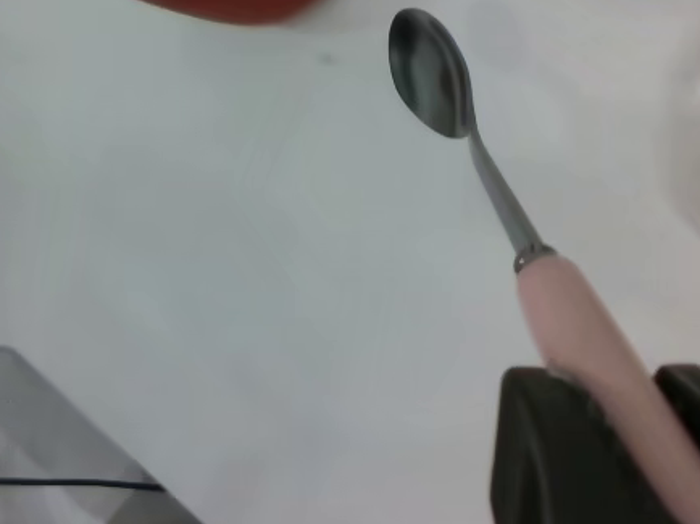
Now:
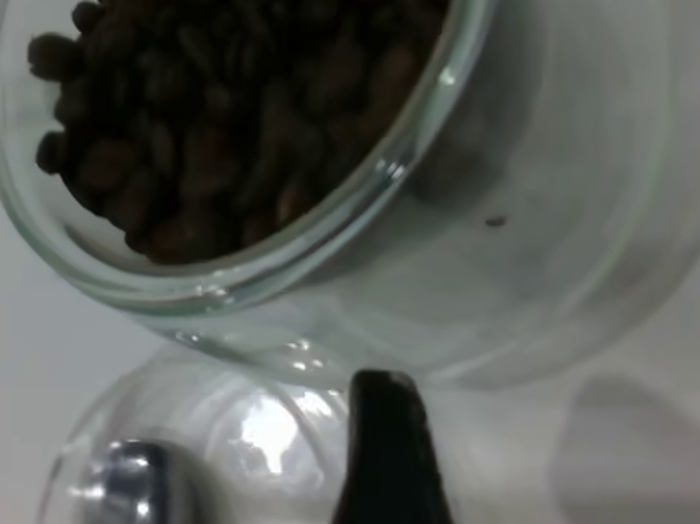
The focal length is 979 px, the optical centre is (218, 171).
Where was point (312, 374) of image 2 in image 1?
out of view
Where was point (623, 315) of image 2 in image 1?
out of view
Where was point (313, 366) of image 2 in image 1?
out of view
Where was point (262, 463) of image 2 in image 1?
out of view
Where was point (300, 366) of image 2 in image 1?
out of view
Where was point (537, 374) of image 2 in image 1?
out of view
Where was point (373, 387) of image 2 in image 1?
on the gripper
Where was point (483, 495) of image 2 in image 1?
out of view
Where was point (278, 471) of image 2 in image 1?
out of view
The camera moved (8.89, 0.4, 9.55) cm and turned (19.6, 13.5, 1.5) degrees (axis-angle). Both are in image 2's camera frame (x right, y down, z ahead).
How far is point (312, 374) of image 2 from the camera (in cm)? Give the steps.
In image 1: out of view, so can't triangulate
Depth: about 20.2 cm
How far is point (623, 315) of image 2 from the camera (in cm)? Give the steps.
In image 1: out of view, so can't triangulate
Depth: about 16.8 cm
